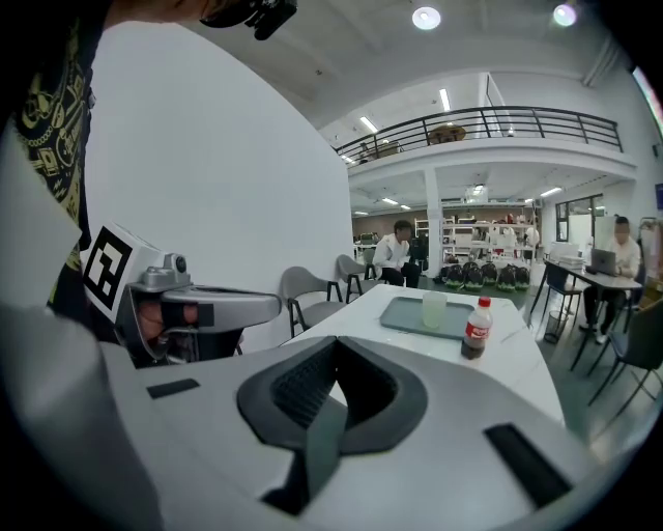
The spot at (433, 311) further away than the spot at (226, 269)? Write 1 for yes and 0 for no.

0

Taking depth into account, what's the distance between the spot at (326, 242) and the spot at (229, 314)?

165.2 centimetres.

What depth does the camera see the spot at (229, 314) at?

11.1 centimetres.

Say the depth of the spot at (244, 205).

99.3 centimetres.

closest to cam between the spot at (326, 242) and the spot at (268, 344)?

The spot at (268, 344).

